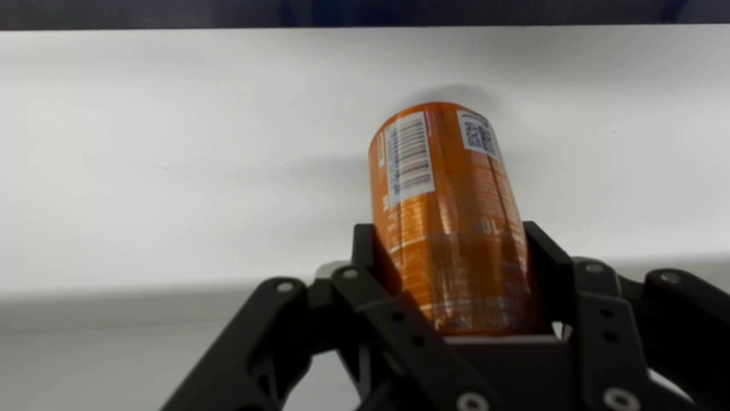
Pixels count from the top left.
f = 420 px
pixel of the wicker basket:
Not visible
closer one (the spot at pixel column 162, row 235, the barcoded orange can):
The barcoded orange can
